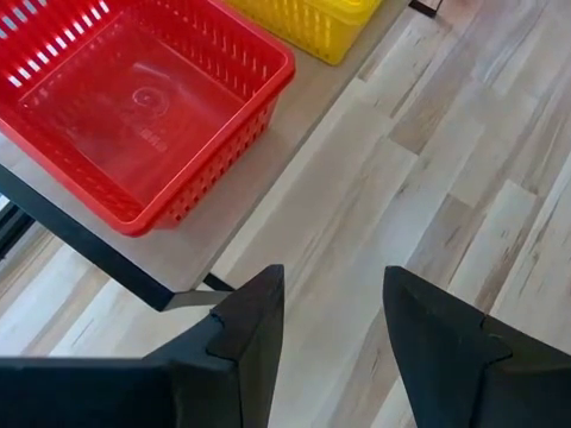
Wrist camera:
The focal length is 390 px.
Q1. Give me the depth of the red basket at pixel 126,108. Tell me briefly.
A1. Depth: 24.6 cm.

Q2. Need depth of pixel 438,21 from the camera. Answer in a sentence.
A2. It's 44.4 cm away.

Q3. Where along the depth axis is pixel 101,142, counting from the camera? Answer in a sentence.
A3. Pixel 101,142 sits about 23.9 cm away.

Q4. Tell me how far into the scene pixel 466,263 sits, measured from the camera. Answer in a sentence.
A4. That's 36.4 cm.

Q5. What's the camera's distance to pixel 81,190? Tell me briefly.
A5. 16.7 cm from the camera.

